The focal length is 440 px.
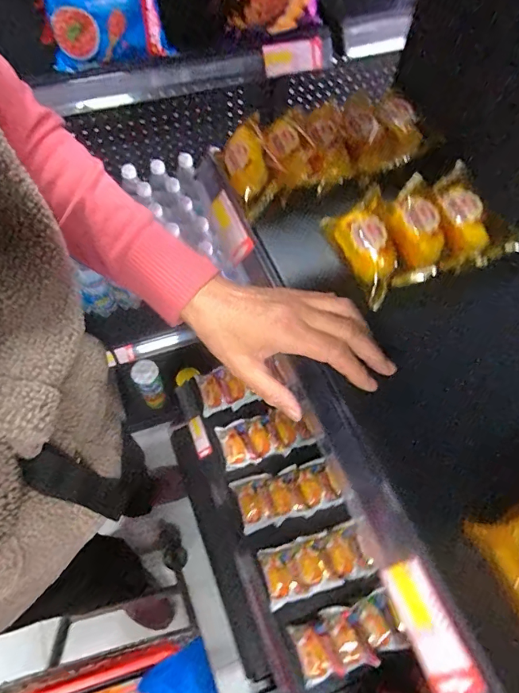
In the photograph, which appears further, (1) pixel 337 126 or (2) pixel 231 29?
(2) pixel 231 29

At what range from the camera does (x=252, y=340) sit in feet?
1.180

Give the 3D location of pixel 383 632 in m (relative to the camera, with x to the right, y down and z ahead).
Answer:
(0.222, 0.511, 0.762)

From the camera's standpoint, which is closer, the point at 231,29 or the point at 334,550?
the point at 231,29

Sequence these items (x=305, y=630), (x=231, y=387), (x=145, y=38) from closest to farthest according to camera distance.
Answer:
(x=145, y=38) < (x=305, y=630) < (x=231, y=387)

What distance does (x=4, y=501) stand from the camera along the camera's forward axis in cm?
26.8

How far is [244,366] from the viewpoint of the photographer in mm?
368

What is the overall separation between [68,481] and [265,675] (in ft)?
2.967

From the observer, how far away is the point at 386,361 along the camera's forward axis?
1.211 ft

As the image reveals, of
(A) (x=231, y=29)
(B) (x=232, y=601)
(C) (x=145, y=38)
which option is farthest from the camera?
(B) (x=232, y=601)

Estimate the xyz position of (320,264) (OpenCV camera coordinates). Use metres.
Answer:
(0.063, -0.085, 0.463)

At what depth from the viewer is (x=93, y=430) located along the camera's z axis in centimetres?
40.5

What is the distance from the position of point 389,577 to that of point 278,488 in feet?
1.818

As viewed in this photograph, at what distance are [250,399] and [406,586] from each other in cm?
65.4

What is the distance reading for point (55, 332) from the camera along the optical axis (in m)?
0.288

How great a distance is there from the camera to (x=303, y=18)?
645 millimetres

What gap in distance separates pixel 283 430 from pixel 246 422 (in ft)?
0.272

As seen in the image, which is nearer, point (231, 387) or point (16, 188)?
point (16, 188)

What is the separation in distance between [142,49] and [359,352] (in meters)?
0.531

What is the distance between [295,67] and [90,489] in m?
0.659

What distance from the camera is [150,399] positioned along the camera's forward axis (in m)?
1.224

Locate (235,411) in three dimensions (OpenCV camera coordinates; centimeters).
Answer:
(-5.3, 14.5, 96.3)

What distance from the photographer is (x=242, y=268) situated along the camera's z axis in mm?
500
